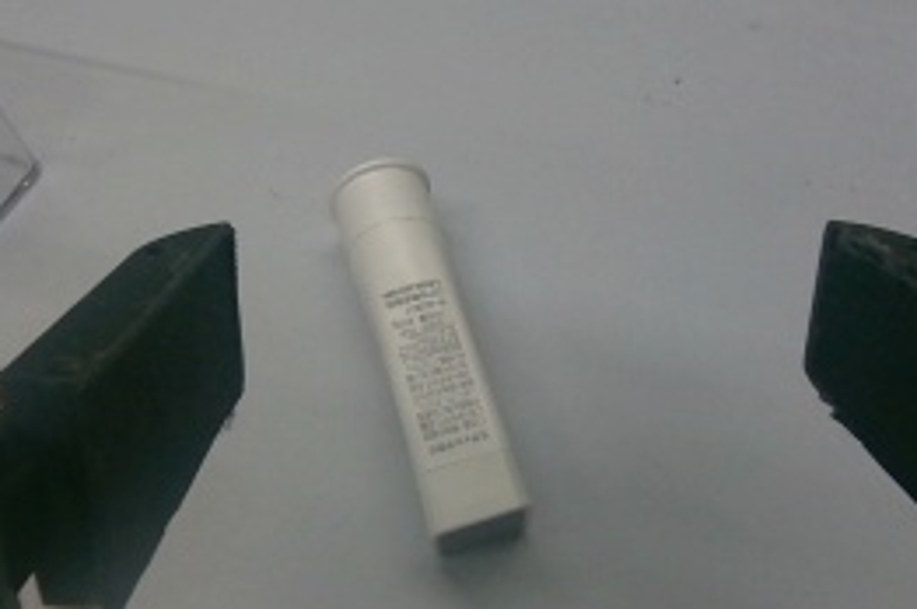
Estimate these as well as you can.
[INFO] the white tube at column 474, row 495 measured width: 0.7 inches
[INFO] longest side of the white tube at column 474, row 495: 3.5 inches
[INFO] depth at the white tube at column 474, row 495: 5.6 inches
